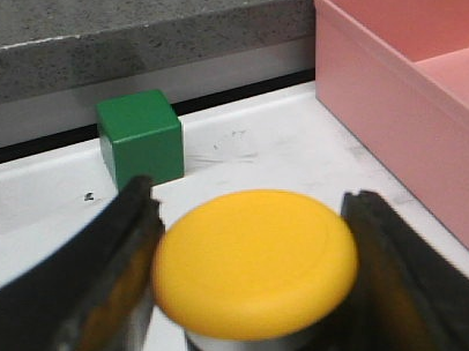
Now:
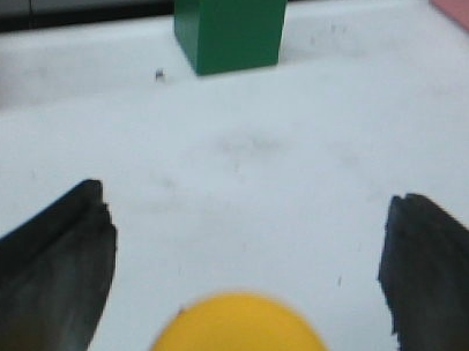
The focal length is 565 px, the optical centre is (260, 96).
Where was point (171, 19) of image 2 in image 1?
[98, 141]
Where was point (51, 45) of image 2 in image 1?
[3, 181]
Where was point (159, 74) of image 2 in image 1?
[89, 197]
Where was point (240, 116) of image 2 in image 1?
hidden
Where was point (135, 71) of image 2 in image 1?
[70, 197]
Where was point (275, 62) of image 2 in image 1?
[182, 175]
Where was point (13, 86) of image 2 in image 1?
out of view
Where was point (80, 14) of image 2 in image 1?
[26, 147]
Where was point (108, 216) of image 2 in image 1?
on the gripper
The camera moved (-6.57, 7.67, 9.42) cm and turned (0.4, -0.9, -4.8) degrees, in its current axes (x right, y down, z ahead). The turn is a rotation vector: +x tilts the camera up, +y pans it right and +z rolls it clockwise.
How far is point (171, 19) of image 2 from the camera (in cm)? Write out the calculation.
Match in image 1: (98, 141)
Lens distortion: small
With the camera's turn undone = (98, 141) rotated by (-0.4, 0.9, 4.8) degrees = (104, 131)
Parallax in y = 131 - 19 = 112 px
Pixels from centre = 131 - 96 = 35 px
Depth = (focal length * move down - pixels from centre * move ahead) / parallax = (565 * 7.67 - 35 * 9.42) / 112 = (4333.55 - 329.7) / 112 = 4003.85 / 112 = 35.7 cm
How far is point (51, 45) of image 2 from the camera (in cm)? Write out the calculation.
Match in image 1: (3, 181)
Lens distortion: small
With the camera's turn undone = (3, 181) rotated by (-0.4, 0.9, 4.8) degrees = (7, 163)
Parallax in y = 163 - 45 = 118 px
Pixels from centre = 163 - 96 = 67 px
Depth = (focal length * move down - pixels from centre * move ahead) / parallax = (565 * 7.67 - 67 * 9.42) / 118 = (4333.55 - 631.14) / 118 = 3702.41 / 118 = 31.4 cm
